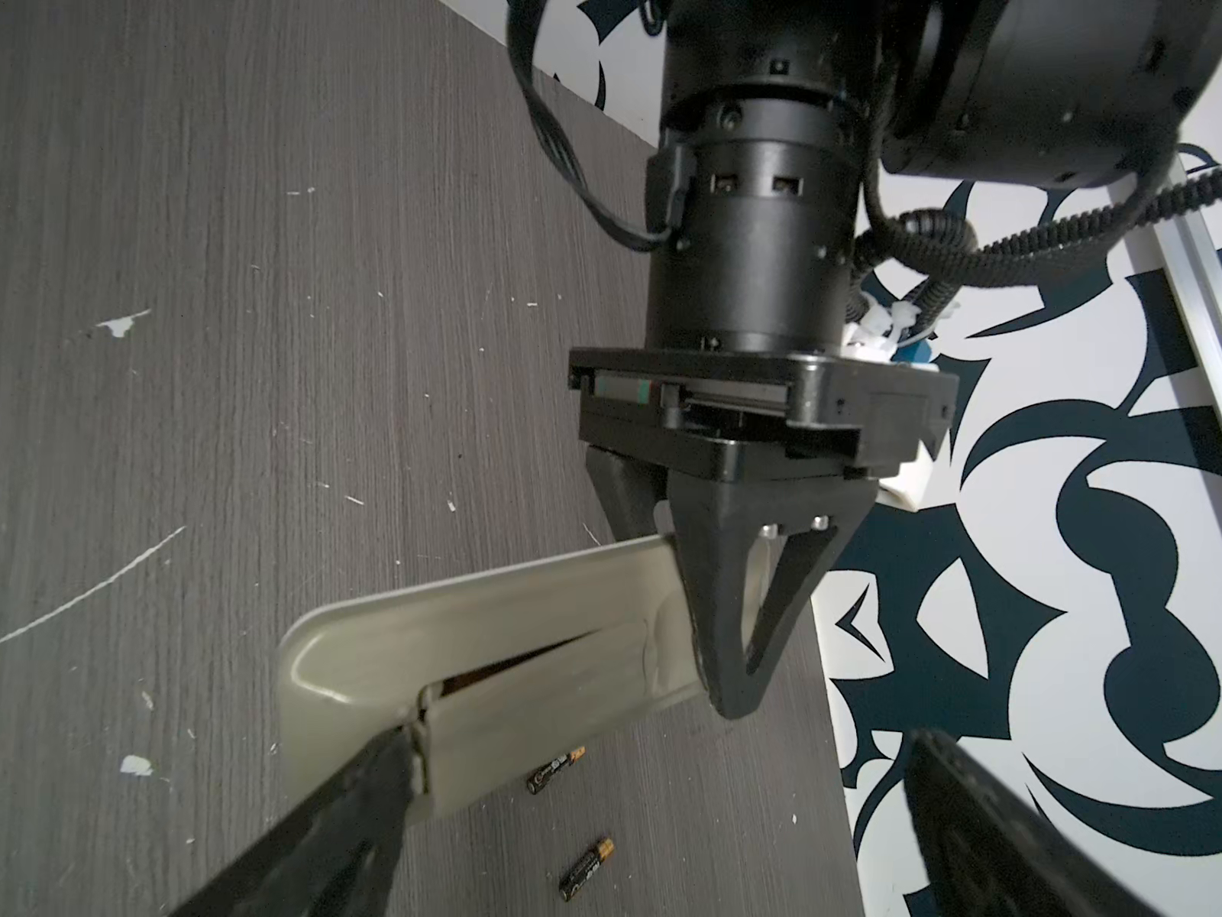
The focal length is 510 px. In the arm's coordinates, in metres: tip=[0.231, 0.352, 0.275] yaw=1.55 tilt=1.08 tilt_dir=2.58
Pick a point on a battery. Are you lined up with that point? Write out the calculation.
Battery: at (593, 857)
Where the gripper would land, going straight down: (545, 745)
Offset right in the image ~ 0.190 m
Offset up in the image ~ -0.088 m
Image right, in the arm's axes = (cos(yaw), sin(yaw)) = (cos(1.55), sin(1.55)) = (0.021, 1.000)
Image up, in the arm's axes = (-sin(yaw), cos(yaw)) = (-1.000, 0.021)
Move = offset right * image right + offset up * image up = 0.190 * (0.021, 1.000) + (-0.088) * (-1.000, 0.021) = (0.092, 0.188) m
Goal = tip + move = (0.231, 0.352) + (0.092, 0.188) = (0.323, 0.540) m
Distance to move = sqrt(0.092**2 + 0.188**2) = 0.209 m
Lined up (within 0.02 m)? 0.209 >= 0.02, so no
